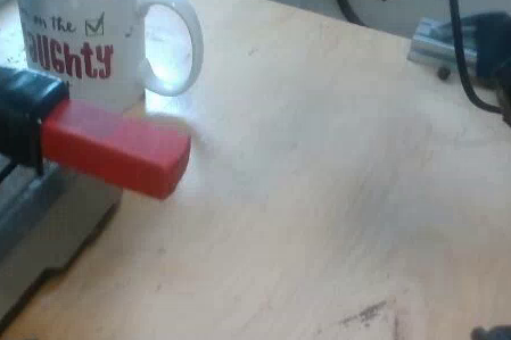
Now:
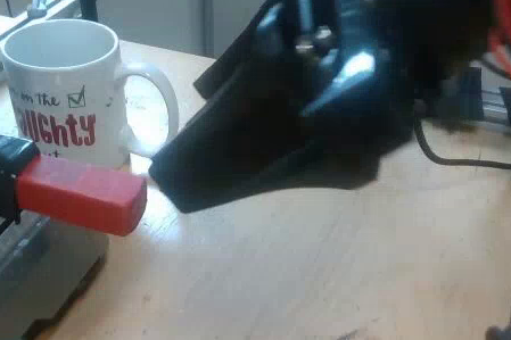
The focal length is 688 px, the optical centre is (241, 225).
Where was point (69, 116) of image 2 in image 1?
[85, 45]
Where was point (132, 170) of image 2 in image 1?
[147, 107]
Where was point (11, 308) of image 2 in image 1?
[20, 257]
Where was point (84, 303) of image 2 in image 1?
[95, 251]
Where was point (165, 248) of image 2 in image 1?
[183, 197]
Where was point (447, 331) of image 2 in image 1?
[481, 307]
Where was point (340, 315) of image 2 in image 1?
[368, 283]
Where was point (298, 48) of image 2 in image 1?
moved
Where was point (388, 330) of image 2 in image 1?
[418, 302]
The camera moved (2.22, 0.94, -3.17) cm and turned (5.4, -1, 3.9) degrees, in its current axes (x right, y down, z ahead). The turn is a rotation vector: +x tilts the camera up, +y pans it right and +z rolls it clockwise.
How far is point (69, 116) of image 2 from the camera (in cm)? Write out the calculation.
Match in image 1: (85, 45)
Lens distortion: small
With the camera's turn undone = (85, 45) rotated by (-5.4, 1, -3.9) degrees = (91, 124)
Disparity in x = 91 - 69 = 22 px
Pixels from centre = 91 - 241 = -150 px
Depth = (focal length · move right - pixels from centre · move ahead) / disparity = (688 · 2.22 - (-150) · (-3.17)) / 22 = (1527.36 - 475.5) / 22 = 1051.86 / 22 = 47.8 cm
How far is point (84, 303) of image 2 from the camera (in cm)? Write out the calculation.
Match in image 1: (95, 251)
Lens distortion: small
With the camera's turn undone = (95, 251) rotated by (-5.4, 1, -3.9) degrees = (111, 326)
Disparity in x = 111 - 84 = 27 px
Pixels from centre = 111 - 241 = -130 px
Depth = (focal length · move right - pixels from centre · move ahead) / disparity = (688 · 2.22 - (-130) · (-3.17)) / 27 = (1527.36 - 412.1) / 27 = 1115.26 / 27 = 41.3 cm
